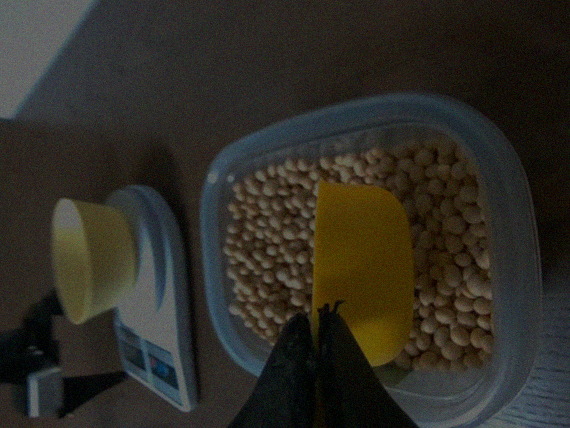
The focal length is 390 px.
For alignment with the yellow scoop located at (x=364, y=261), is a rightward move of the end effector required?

Yep.

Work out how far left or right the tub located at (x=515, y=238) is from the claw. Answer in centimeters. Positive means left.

-6.0

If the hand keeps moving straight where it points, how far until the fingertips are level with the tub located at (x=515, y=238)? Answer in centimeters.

2.3

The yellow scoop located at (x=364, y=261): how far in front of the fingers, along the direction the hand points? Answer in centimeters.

2.4

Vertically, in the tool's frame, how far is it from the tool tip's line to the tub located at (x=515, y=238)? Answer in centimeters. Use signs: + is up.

2.0

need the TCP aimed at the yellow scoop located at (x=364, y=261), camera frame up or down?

up

